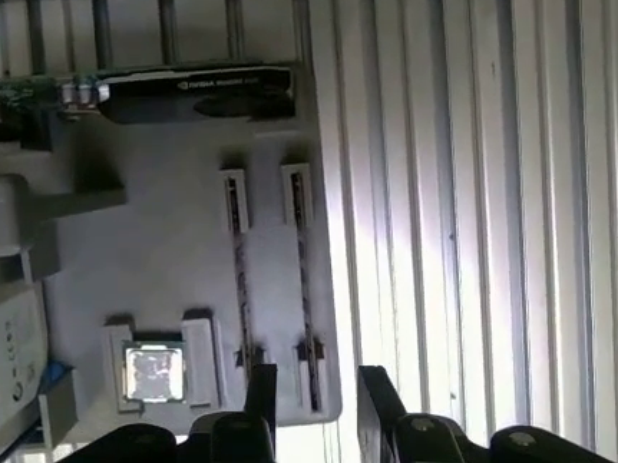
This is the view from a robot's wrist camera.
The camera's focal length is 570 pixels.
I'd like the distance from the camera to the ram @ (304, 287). ~339 mm.
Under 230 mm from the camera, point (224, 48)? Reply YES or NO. NO.
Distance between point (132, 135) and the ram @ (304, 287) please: ~134 mm.
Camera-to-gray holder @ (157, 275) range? ~332 mm.
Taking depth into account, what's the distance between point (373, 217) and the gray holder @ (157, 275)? ~133 mm.
